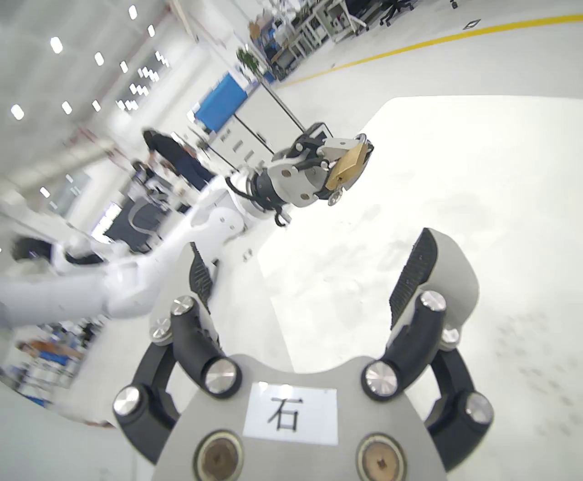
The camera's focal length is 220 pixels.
How far is the surface at [273, 62] from me, looking through this camera?
Options: 536 cm | 305 cm
536 cm
Please compare the surface at [317, 89] and the surface at [143, 108] and say which is nearer to the camera.
Options: the surface at [317, 89] | the surface at [143, 108]
the surface at [317, 89]
The surface at [208, 14] is less than 800 cm from camera, true?
Options: No | Yes
Yes
how far away is the surface at [333, 161] from the camera in this shot
Options: 37 cm | 26 cm
26 cm
Say the depth of the surface at [237, 155].
Options: 204 cm | 438 cm
204 cm
